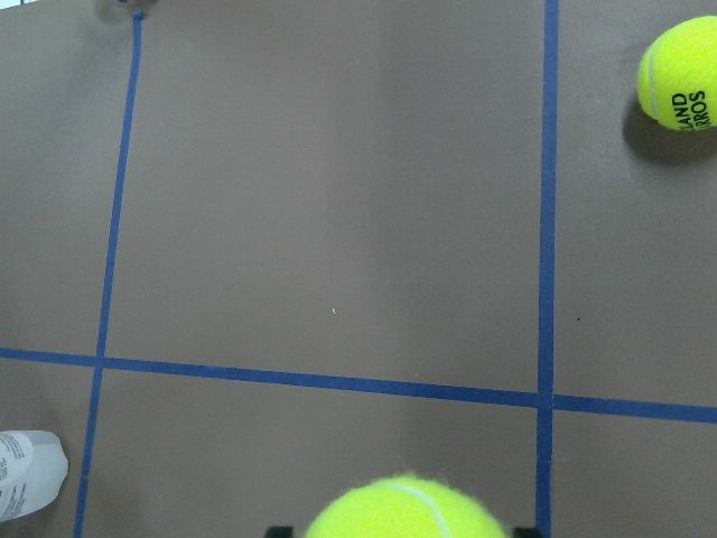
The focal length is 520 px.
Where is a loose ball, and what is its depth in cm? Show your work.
Position in the image: (678, 73)
Edge pixels: (676, 25), (676, 130)
Size in pixels = 130 − 25 = 105 px
Actual size ≈ 6.3 cm
Depth = focal length × actual size ÷ size in pixels = 520 × 6.3 ÷ 105 = 31.2 cm
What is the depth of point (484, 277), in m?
0.382
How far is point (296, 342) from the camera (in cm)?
42.3
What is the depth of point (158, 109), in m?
0.510
